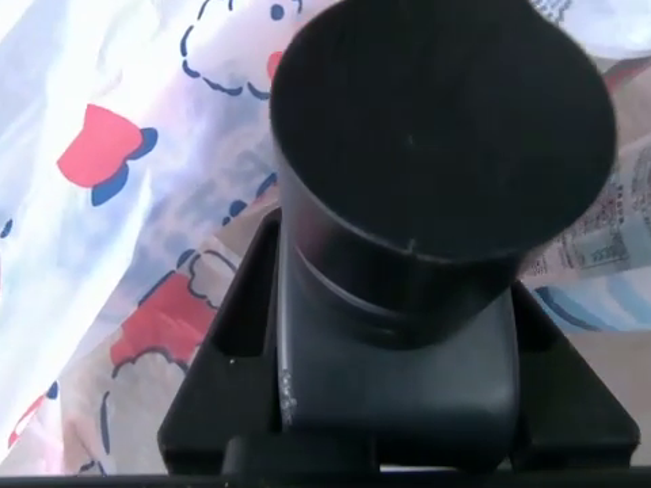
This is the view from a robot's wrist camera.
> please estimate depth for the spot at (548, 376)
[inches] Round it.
3 inches
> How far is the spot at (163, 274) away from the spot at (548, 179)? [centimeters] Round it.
13 centimeters
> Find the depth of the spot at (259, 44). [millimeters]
166 millimeters
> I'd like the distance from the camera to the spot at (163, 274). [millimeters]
149 millimeters
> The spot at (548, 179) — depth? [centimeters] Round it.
5 centimeters
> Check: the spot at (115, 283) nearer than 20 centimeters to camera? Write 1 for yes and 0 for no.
1
